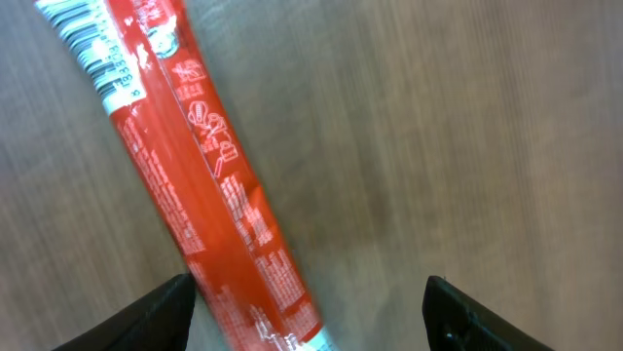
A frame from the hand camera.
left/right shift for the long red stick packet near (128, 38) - left 0.05 metres
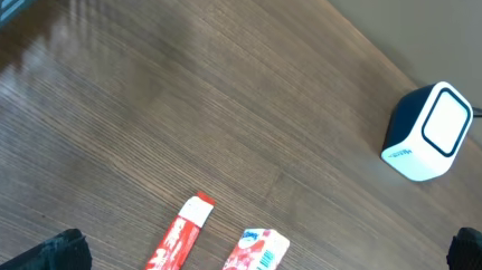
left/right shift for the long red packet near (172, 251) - left 0.09 metres
